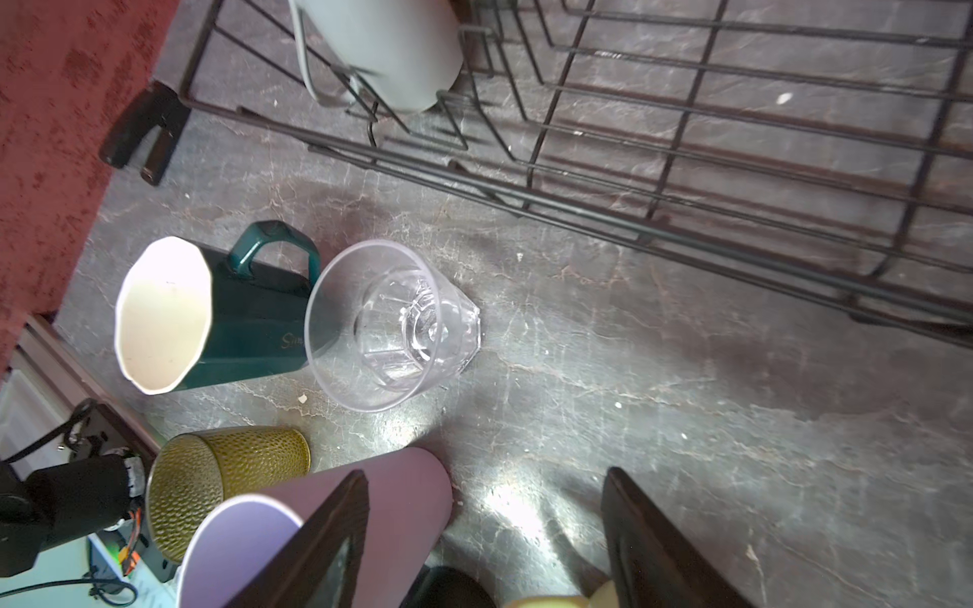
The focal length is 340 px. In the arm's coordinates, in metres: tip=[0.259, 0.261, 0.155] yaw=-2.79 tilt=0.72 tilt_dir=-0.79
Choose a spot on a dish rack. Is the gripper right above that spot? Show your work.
Dish rack: pixel (599, 125)
Spot straight below the gripper: (556, 417)
Offset right in the image ≈ 0.038 m
Offset up in the image ≈ 0.186 m
Image right, in the arm's axes = (cos(yaw), sin(yaw)) = (cos(-2.79), sin(-2.79)) = (-0.939, -0.344)
Image up, in the arm's axes = (-sin(yaw), cos(yaw)) = (0.344, -0.939)
Move = offset right × image right + offset up × image up = 0.038 × (-0.939, -0.344) + 0.186 × (0.344, -0.939) = (0.028, -0.188) m
Goal = tip + move = (0.259, 0.261) + (0.028, -0.188) = (0.287, 0.073) m
Length of the move = √(0.028² + (-0.188)²) = 0.190 m
Lined up (within 0.02 m)? 0.190 ≥ 0.02, so no
